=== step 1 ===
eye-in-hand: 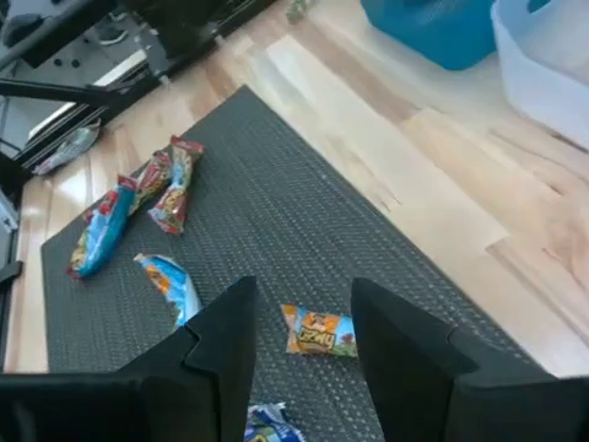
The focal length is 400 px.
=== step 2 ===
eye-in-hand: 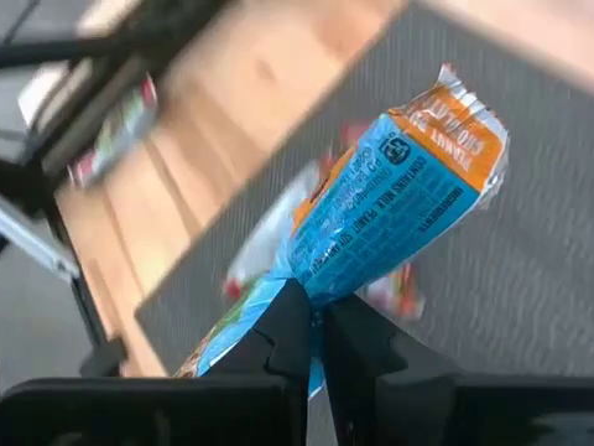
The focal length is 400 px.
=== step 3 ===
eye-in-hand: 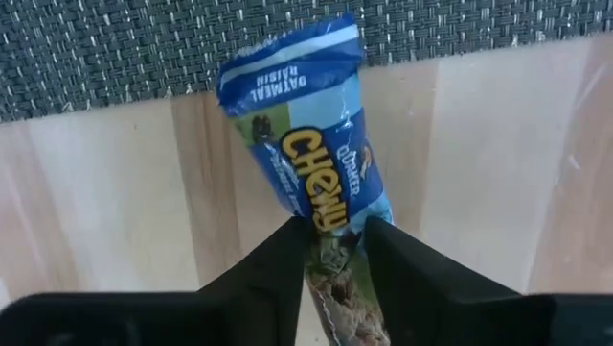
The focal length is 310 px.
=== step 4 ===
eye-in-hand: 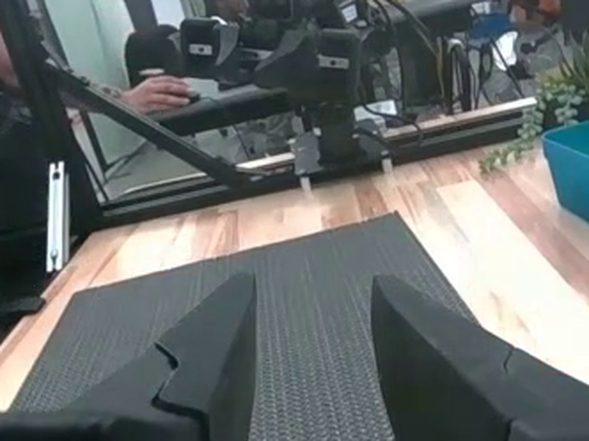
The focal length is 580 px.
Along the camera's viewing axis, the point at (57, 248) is 70.6 centimeters out.
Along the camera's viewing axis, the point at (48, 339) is 53.3 centimeters out.
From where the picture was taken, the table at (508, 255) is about 48.9 centimeters away.
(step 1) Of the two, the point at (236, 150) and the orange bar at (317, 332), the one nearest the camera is the orange bar at (317, 332).
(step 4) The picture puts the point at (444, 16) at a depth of 112.4 centimeters.
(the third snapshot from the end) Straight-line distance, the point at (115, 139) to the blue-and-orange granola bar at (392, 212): 38.5 centimeters.
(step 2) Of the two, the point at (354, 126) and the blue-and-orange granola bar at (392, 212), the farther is the point at (354, 126).
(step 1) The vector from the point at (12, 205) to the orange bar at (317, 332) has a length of 58.7 centimeters.
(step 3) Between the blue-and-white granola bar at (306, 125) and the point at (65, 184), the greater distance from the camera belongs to the point at (65, 184).
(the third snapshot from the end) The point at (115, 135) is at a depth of 39.8 centimeters.
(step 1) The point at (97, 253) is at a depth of 42.9 centimeters.
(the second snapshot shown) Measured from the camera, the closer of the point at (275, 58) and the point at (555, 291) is the point at (555, 291).
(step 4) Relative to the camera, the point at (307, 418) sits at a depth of 36.2 centimeters.
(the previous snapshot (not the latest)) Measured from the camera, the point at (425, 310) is 6.5 centimeters away.
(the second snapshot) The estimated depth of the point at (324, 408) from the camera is 27.7 centimeters.
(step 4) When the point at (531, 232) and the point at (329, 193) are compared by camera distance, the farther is the point at (329, 193).
